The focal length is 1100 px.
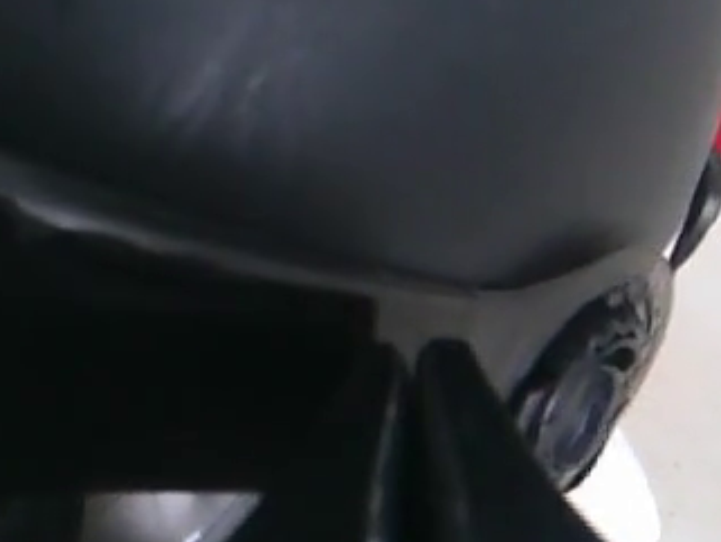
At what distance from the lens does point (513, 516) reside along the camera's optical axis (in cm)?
8.4

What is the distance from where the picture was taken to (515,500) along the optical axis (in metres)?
0.09

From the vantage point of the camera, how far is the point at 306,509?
0.280 ft

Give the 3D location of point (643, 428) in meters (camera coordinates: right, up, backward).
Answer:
(0.110, -0.060, -0.436)

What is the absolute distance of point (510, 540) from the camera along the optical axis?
0.08 m

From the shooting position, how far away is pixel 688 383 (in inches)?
17.35

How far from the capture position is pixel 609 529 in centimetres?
40.5

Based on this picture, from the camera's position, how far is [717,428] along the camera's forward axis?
0.43m

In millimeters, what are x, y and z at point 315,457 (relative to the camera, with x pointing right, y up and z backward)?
(-4, -15, -93)

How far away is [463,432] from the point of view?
97mm

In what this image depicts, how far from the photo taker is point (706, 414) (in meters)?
0.43
